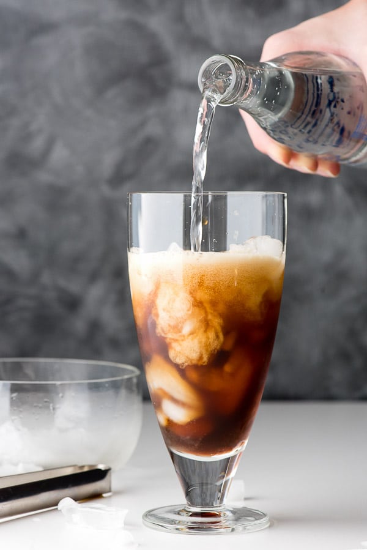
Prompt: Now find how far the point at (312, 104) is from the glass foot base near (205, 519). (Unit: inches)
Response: 10

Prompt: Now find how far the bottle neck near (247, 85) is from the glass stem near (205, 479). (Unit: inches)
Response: 9

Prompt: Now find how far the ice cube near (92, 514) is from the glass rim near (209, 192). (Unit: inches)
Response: 7

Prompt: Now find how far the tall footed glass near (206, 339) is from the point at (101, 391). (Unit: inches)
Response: 4

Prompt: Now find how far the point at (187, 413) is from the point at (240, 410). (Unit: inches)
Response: 1

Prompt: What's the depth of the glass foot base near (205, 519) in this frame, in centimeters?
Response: 63

